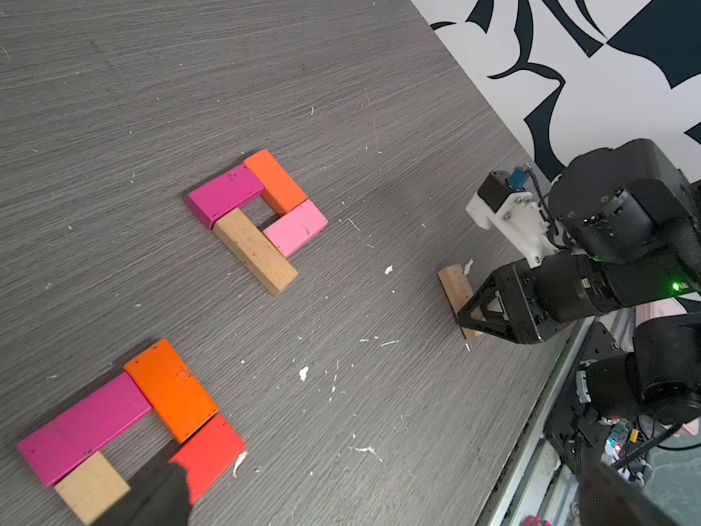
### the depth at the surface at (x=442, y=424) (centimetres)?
That's 37.7 centimetres.

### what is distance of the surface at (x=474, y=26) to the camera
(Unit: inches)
Approximately 26.8 inches.

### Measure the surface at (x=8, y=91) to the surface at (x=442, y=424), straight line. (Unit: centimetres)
About 43.8 centimetres, straight-line.

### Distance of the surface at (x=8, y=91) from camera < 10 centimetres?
No.

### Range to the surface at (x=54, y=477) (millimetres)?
Its depth is about 236 millimetres.

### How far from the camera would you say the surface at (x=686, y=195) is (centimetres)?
Its depth is about 24.9 centimetres.

